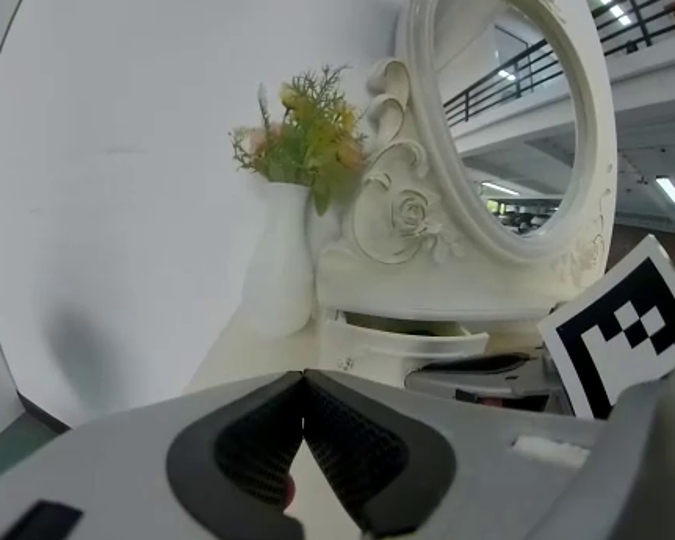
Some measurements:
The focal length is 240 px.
**Question:** Find the depth of point (314, 323).
(A) 67cm
(B) 136cm
(C) 16cm
(D) 33cm
**Answer:** D

**Question:** Order point (425, 315) and point (309, 301) by distance to the camera: which is closest?
(A) point (425, 315)
(B) point (309, 301)
**Answer:** A

**Question:** hey which is further back, point (212, 94) or point (96, 277)
(A) point (212, 94)
(B) point (96, 277)
**Answer:** B

**Question:** How far into the scene is point (390, 126), counting from the camera?
(A) 14cm
(B) 6cm
(C) 30cm
**Answer:** C

**Question:** Distance from camera to point (129, 68): does it exceed 10cm?
(A) Yes
(B) No
**Answer:** A

